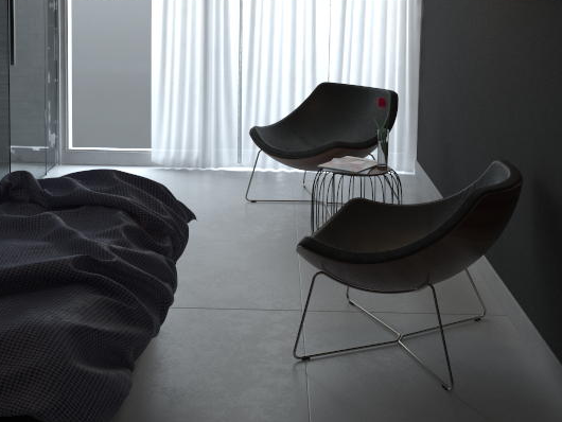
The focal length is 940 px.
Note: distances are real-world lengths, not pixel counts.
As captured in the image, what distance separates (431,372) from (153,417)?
999 millimetres

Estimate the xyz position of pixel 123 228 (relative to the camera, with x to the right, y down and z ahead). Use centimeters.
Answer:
(-51, 5, 308)

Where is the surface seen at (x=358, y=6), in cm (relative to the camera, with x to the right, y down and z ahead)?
(53, -139, 629)

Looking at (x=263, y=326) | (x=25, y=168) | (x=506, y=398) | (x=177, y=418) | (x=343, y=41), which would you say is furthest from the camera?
(x=343, y=41)

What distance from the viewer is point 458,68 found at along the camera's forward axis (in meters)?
5.04

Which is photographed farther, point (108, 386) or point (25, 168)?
point (25, 168)

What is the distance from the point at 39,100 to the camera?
19.7ft

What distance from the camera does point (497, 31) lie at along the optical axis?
4137mm

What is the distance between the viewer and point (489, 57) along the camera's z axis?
4309mm

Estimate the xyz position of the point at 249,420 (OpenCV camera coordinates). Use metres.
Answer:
(-0.10, 0.65, 3.08)

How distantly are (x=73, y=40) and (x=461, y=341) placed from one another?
3854mm

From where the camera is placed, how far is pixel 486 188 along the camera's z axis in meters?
3.21

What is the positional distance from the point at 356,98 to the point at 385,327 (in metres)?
2.31

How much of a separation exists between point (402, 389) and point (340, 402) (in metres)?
0.24

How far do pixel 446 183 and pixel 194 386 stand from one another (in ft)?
8.38

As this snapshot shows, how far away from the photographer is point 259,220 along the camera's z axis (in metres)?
5.33

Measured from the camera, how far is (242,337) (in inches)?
146

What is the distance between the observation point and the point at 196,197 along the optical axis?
579 cm

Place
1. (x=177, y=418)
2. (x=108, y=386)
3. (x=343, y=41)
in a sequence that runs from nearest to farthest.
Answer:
(x=108, y=386), (x=177, y=418), (x=343, y=41)

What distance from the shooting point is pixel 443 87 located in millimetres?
5483

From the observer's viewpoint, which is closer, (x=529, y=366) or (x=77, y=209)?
(x=77, y=209)

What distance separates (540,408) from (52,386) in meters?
1.68

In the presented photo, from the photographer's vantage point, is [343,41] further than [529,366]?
Yes
